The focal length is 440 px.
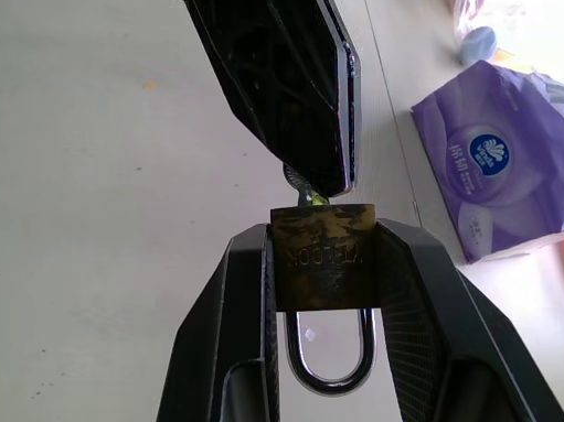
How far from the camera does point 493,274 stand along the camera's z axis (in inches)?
12.40

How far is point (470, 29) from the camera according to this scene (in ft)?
1.300

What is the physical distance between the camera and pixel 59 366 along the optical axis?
0.142 meters

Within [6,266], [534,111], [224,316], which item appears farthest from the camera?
[534,111]

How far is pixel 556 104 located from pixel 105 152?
264 mm

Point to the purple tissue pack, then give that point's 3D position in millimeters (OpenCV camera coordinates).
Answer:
[518, 162], at (147, -30, 274)

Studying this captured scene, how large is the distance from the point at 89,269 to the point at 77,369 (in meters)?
0.036

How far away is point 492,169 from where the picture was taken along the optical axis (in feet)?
0.937

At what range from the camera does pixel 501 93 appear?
0.926 ft

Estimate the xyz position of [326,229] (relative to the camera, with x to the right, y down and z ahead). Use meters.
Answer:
(0.009, 0.004, 0.094)

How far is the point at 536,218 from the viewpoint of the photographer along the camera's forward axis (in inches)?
10.46

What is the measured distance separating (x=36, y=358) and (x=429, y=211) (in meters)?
0.248

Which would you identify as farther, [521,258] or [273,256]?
[521,258]

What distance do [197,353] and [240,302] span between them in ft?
0.034

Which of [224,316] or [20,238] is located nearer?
[224,316]

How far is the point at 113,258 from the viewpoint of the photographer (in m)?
0.166

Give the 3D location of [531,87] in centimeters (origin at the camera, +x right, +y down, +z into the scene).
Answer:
(15.3, -7.6, 27.2)

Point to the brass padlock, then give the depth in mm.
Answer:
(322, 271), 93 mm

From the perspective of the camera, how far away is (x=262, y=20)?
92 millimetres
